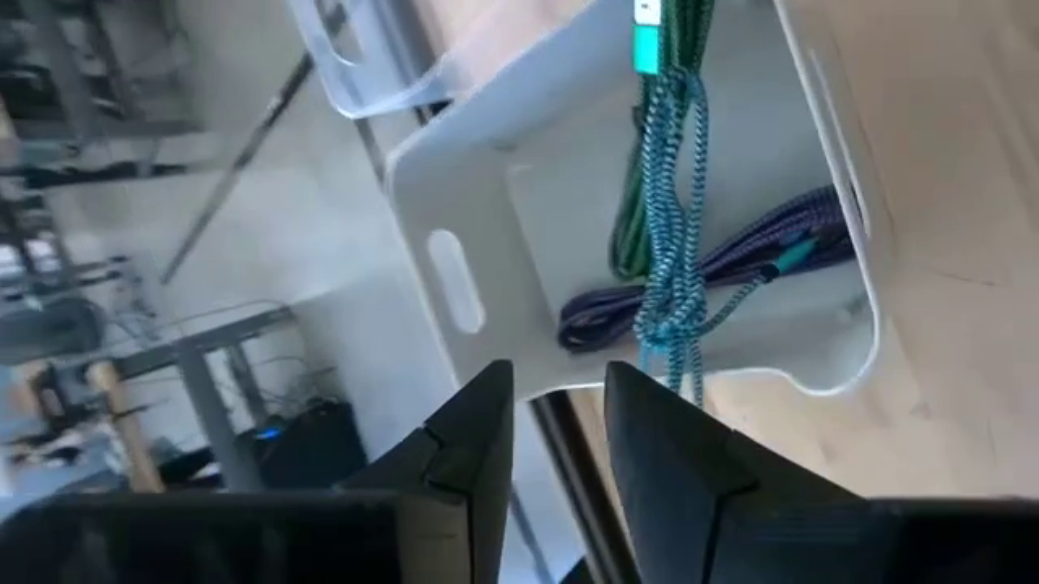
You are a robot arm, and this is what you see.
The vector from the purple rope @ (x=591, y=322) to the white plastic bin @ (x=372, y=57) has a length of 18.6 centimeters.
